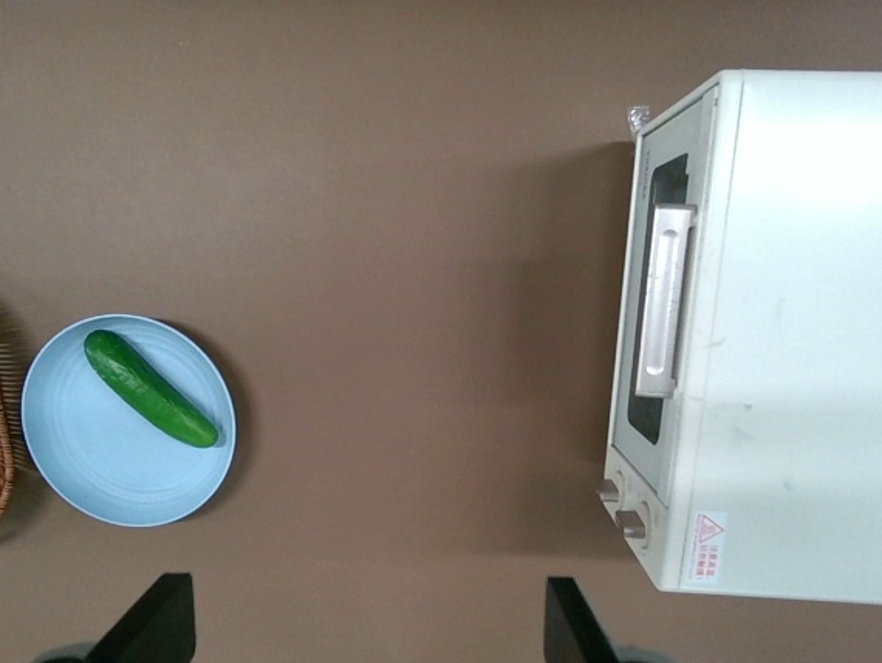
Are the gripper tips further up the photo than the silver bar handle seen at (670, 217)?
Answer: No.
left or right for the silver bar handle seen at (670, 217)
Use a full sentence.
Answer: Aligning the TCP with the silver bar handle requires a shift to the right.
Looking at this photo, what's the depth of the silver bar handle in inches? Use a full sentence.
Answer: The silver bar handle lies at roughly 15.8 inches from the camera.
